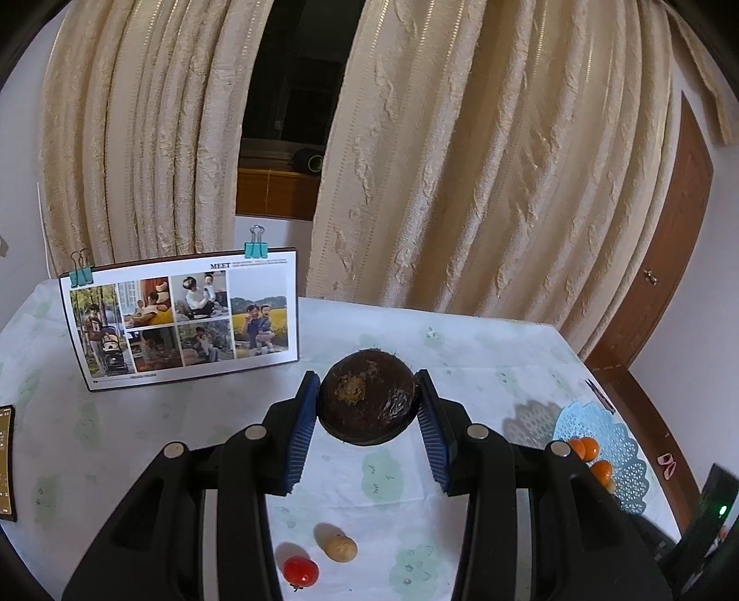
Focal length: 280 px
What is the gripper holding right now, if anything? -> A dark brown round fruit
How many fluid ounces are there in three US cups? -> Three US cups equal 24 US fluid ounces.
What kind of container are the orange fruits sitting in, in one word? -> Basket
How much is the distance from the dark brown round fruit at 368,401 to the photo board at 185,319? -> 25.8 cm.
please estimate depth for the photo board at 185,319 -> 26.4 cm.
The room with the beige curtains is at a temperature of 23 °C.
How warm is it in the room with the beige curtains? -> The room is at 23 °C.
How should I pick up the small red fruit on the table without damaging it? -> Grip it gently with light, even pressure so the skin doesn't split.
